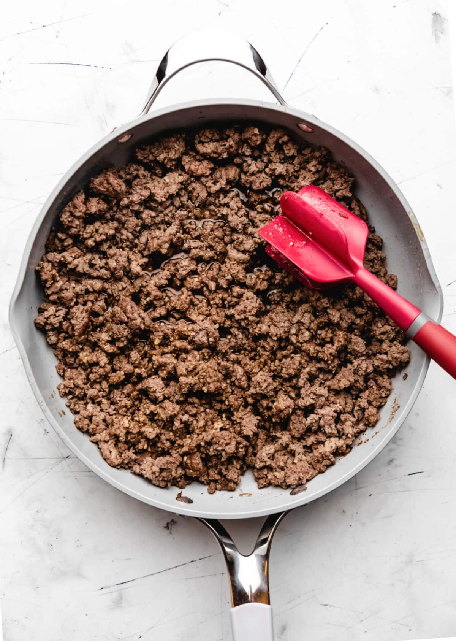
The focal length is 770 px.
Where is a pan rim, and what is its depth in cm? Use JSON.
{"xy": [105, 473], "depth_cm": 51.7}
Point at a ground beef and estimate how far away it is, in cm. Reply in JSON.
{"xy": [212, 316], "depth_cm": 56.2}
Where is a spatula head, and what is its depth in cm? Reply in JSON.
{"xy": [315, 238], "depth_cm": 55.4}
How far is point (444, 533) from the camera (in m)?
0.59
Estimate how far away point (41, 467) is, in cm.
58.3
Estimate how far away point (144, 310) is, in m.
0.57
